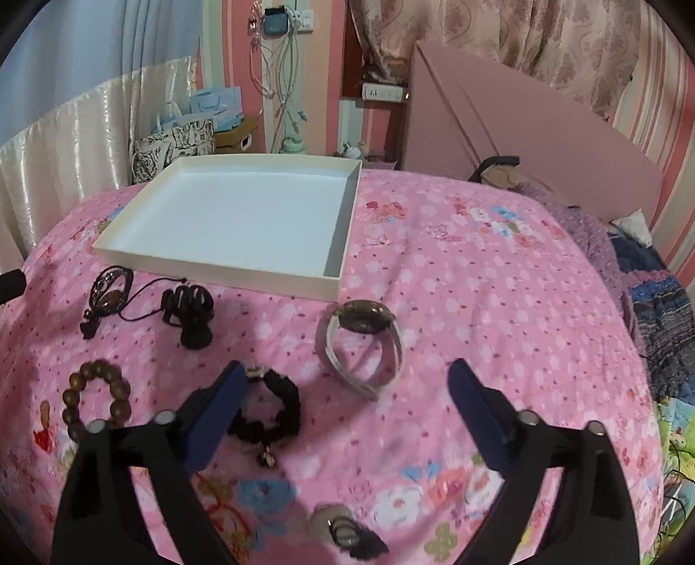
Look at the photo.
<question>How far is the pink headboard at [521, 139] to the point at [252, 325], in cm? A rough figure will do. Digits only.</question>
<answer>114</answer>
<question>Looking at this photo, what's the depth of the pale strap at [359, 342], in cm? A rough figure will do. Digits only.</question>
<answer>23</answer>
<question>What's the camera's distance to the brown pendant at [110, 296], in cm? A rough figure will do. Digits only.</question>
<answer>22</answer>
